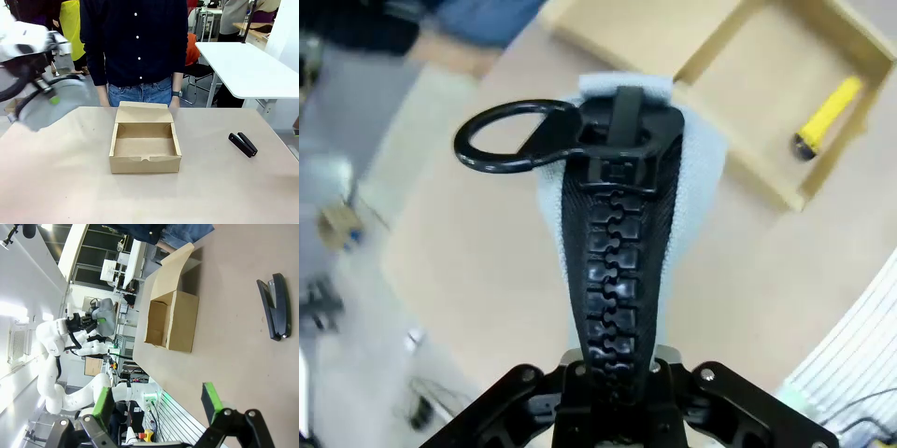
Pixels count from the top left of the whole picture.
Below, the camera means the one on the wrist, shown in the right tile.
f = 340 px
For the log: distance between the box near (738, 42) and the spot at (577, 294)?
about 0.416 m
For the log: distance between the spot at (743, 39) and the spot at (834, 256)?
about 0.300 m
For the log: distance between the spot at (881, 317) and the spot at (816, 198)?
about 0.357 m
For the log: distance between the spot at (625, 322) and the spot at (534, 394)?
about 0.038 m
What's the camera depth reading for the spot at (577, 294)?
about 0.092 m
